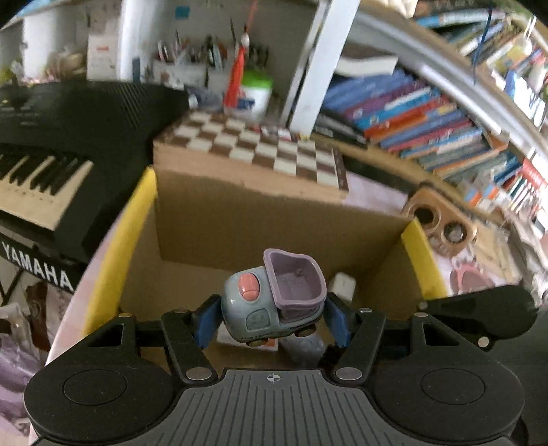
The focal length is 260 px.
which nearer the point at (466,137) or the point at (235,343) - the point at (235,343)
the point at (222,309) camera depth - 12.1cm
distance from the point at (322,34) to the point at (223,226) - 33.1cm
